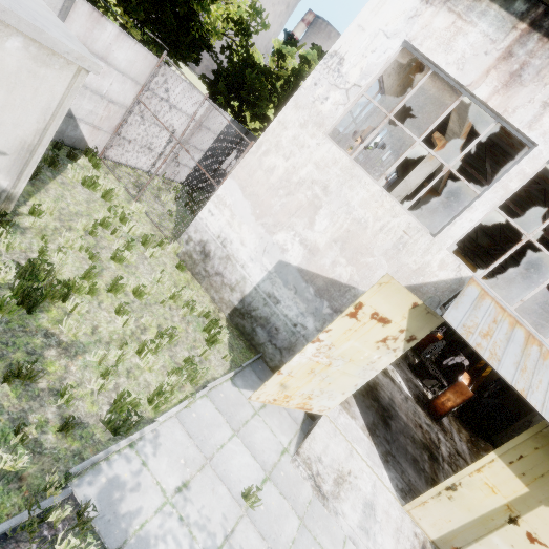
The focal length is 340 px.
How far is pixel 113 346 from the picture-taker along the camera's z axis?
18.6 feet

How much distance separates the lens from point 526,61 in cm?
686

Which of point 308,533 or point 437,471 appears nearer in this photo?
point 308,533

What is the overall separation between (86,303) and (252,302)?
435 cm

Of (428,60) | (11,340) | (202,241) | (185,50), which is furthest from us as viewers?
(185,50)

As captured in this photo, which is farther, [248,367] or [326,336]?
[248,367]

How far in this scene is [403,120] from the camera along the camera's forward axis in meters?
15.1

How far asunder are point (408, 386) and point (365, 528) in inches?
400

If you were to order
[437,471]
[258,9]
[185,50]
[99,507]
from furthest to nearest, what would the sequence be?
[258,9], [185,50], [437,471], [99,507]

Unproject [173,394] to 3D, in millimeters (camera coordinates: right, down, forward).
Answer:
(-1774, 2115, 5896)

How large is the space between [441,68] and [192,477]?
9.50m

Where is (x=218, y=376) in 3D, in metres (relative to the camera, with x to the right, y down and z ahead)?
(-1.26, 2.32, 7.60)

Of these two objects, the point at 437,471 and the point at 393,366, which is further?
the point at 393,366

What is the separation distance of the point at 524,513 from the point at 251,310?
25.4 feet

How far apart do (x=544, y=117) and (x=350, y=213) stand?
423 centimetres

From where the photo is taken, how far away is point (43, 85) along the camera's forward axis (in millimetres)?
5349

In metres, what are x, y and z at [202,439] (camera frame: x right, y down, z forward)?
(-1.31, 2.98, 6.02)

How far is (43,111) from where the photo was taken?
5.64 meters

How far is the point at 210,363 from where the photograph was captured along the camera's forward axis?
772 centimetres

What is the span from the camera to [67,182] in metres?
9.12

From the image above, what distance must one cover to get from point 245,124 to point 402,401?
47.5 feet

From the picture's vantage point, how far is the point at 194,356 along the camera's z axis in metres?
7.07

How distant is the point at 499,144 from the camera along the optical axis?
42.7ft
